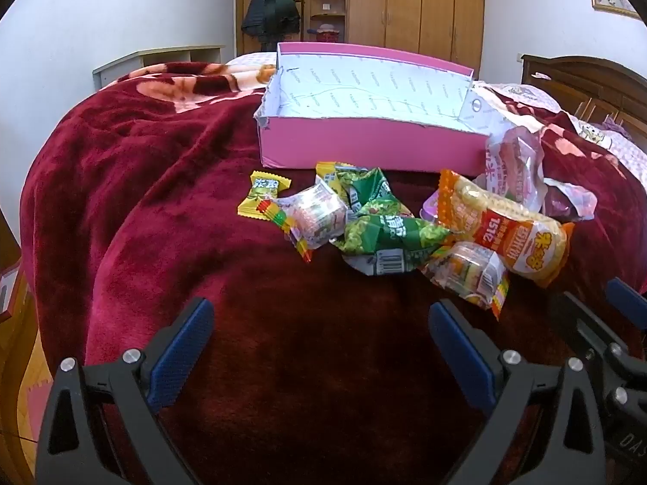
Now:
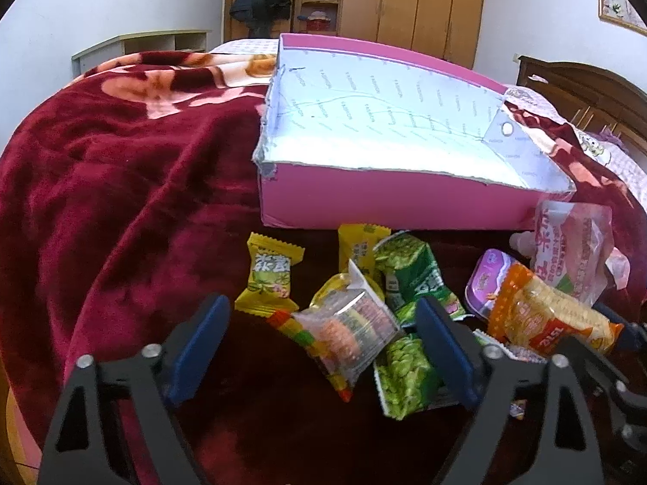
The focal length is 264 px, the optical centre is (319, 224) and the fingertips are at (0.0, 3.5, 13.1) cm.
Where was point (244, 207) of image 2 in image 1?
[251, 159]
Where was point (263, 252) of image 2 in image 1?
[260, 178]
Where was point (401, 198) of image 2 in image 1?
[359, 141]
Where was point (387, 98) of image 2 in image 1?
[367, 88]
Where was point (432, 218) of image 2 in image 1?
[390, 160]
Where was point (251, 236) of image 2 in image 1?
[254, 172]
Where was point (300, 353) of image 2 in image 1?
[278, 237]
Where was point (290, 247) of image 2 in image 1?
[280, 178]
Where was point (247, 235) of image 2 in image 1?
[251, 172]
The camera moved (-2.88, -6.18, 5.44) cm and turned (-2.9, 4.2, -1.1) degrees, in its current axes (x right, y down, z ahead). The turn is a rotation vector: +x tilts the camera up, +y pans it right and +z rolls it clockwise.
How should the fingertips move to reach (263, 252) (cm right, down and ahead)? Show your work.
Same point in image 1: (260, 178)
Lens distortion: small
Without the rotation = (260, 178) rotated by (2.9, -4.2, 1.1) degrees = (240, 162)
Disparity in y = 162 - 252 = -90 px
Pixels from centre = 162 - 224 = -62 px
Depth = (focal length × move down - pixels from centre × move ahead) / disparity = (264 × (-6.18) - (-62) × 5.44) / (-90) = (-1631.52 - (-337.28)) / (-90) = -1294.24 / (-90) = 14.4 cm
Right of the camera = (x - centre x) × depth / focal length = (263 - 319) × 14.4 / 264 = -3.1 cm
Down from the camera = (y - centre y) × depth / focal length = (252 - 224) × 14.4 / 264 = 1.5 cm
From the fingertips = (right, down, depth) - fingertips = (-3.1, 1.5, 14.4) - (0.0, 3.5, 13.1) = (-3.1, -2.0, 1.3) cm
Would the fingertips close on that exact spot? no
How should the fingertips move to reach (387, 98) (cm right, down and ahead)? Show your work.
Same point in image 1: (367, 88)
Lens distortion: noticeable, but triangulation still works here
Without the rotation = (367, 88) rotated by (2.9, -4.2, 1.1) degrees = (351, 73)
Disparity in x = 351 - 387 = -36 px
Pixels from centre = 351 - 319 = 32 px
Depth = (focal length × move right - pixels from centre × move ahead) / disparity = (264 × (-2.88) - 32 × 5.44) / (-36) = (-760.32 - 174.08) / (-36) = -934.4 / (-36) = 26.0 cm
Right of the camera ≈ 7.4 cm
Down from the camera ≈ -13.9 cm
From the fingertips = (right, down, depth) - fingertips = (7.4, -13.9, 26.0) - (0.0, 3.5, 13.1) = (7.4, -17.4, 12.9) cm
Would the fingertips close on that exact spot? no
